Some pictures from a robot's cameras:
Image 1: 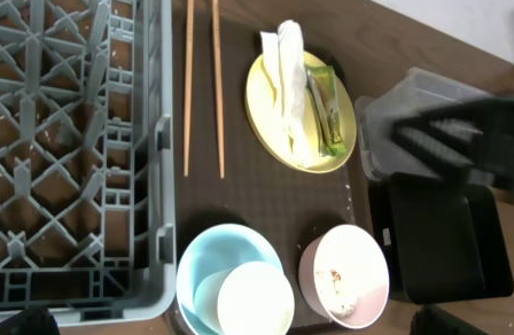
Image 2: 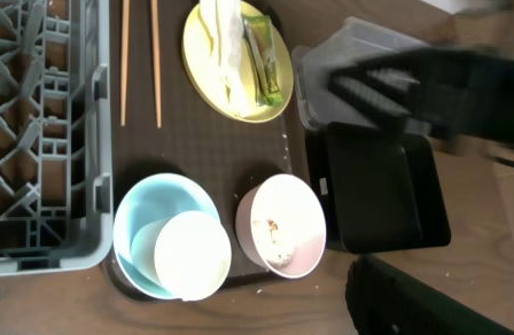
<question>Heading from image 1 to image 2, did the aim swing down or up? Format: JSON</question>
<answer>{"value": "down"}</answer>
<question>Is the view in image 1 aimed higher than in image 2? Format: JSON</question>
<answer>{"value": "yes"}</answer>
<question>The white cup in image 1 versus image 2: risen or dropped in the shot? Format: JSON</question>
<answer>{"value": "dropped"}</answer>
